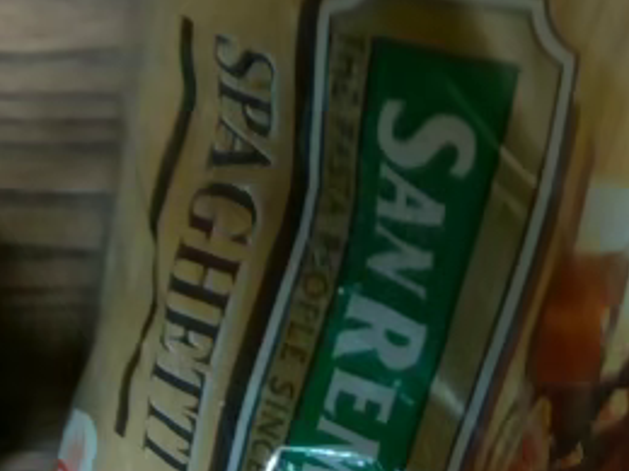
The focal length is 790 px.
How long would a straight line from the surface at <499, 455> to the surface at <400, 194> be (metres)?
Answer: 0.03m
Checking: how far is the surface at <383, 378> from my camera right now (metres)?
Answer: 0.08m
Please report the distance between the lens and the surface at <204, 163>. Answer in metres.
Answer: 0.08m
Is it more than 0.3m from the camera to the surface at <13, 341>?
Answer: No
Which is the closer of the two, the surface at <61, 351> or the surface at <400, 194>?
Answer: The surface at <400, 194>
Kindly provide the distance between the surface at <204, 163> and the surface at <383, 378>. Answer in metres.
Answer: 0.03m
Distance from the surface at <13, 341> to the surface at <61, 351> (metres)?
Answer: 0.01m
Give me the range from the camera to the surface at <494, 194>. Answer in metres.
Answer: 0.08m
